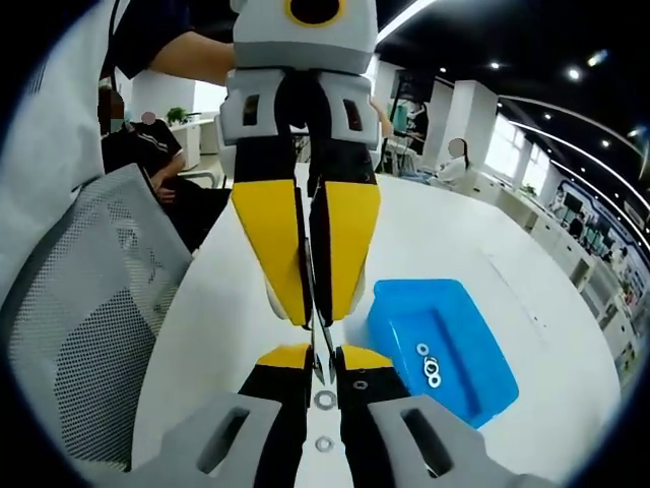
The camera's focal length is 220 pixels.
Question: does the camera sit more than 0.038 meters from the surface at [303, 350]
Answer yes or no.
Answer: yes

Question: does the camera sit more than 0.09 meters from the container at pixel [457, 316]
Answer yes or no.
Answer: yes

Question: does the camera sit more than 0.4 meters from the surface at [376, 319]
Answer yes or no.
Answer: no

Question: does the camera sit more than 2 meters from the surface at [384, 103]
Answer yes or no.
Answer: yes

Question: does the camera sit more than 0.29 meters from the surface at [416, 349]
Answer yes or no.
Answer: no

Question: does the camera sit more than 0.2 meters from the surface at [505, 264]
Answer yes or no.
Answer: yes

